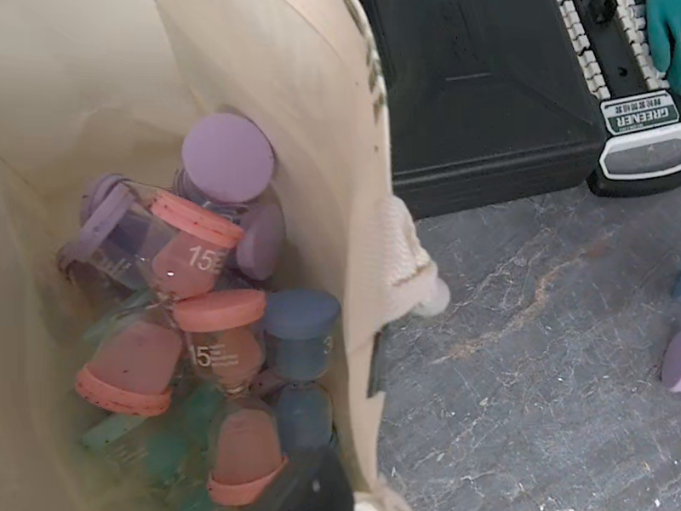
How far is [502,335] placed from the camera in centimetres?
44.3

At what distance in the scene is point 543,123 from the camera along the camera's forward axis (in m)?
0.40

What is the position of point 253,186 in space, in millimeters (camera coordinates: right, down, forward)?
(-38, -31, 300)

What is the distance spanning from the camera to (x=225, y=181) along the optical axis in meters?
0.30

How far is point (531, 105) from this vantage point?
0.41 meters

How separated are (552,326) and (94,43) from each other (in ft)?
1.13

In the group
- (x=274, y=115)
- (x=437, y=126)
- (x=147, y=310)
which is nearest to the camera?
(x=274, y=115)

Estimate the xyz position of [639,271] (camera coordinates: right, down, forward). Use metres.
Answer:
(0.254, 0.011, 0.444)

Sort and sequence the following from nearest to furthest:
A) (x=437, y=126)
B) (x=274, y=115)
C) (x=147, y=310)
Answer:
(x=274, y=115), (x=147, y=310), (x=437, y=126)

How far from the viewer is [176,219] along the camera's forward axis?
0.30 meters

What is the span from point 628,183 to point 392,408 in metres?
0.26

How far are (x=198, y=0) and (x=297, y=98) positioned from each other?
5.4cm

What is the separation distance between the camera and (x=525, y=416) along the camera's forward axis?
41.8 cm

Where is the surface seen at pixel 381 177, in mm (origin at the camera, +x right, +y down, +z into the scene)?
(13, -20, 165)

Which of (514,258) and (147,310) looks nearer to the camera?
(147,310)

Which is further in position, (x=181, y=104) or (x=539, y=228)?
(x=539, y=228)

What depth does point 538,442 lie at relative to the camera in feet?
1.34

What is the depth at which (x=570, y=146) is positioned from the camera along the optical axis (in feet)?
1.31

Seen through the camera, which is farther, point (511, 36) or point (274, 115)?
point (511, 36)

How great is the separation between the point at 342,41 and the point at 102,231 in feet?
0.67

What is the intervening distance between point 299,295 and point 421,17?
24.2cm

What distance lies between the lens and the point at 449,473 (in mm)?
397

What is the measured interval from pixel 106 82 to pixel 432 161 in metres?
0.19
